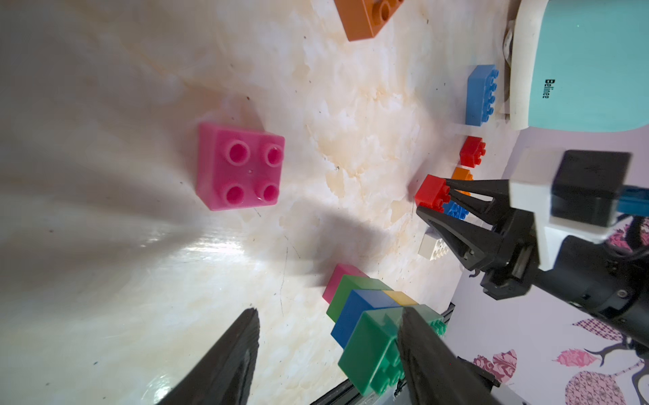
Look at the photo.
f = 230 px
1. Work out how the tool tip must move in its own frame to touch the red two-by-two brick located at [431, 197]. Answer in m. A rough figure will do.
It's 0.11 m right, 0.02 m down and 0.14 m forward.
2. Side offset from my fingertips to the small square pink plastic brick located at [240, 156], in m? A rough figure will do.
Roughly 0.03 m left.
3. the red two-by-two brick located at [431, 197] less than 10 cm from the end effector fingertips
No
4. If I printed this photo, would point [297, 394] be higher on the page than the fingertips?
No.
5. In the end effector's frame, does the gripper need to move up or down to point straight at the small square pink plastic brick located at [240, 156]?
Shift up.
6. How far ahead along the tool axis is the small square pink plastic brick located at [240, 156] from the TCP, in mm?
25 mm more.
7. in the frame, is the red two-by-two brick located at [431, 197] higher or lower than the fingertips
In the frame, the red two-by-two brick located at [431, 197] appears higher than the fingertips.
